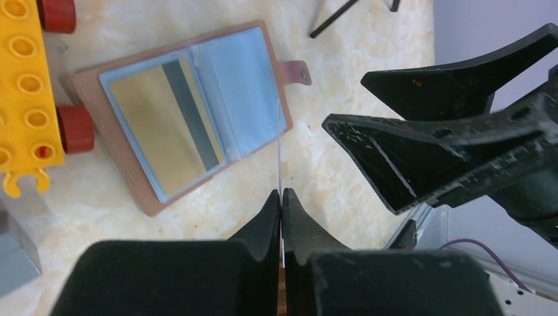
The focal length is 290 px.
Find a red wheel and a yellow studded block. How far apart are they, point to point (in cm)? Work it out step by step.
Red wheel: at (74, 118), depth ≈ 14.7 cm
Yellow studded block: at (31, 151), depth ≈ 13.2 cm
Difference across the image ≈ 2.0 cm
Depth difference = 14.7 - 13.2 = 1.5 cm
Distance = √(difference across the image² + depth difference²) = √(2.0² + 1.5²) = 2.5 cm
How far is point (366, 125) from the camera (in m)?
0.18
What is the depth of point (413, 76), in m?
0.22
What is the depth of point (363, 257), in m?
0.03
